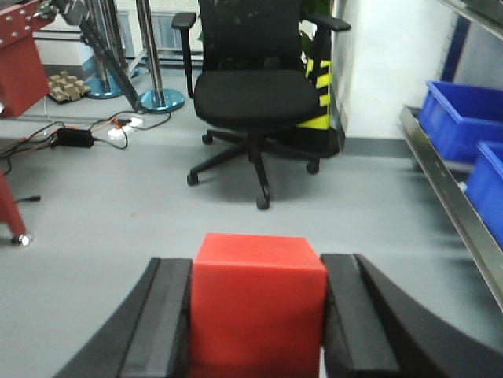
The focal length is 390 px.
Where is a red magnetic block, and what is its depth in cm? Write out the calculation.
Location: (257, 302)
Edges: (191, 305), (323, 309)
Size in the image = √((323 - 191)² + (309 - 305)²) = 132 px
Physical size ≈ 3.2 cm
Depth = focal length · physical size / size in the image = 390 · 3.2 / 132 = 9.5 cm
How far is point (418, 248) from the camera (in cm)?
144.9
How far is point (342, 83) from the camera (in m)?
2.011
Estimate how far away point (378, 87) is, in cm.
179.1
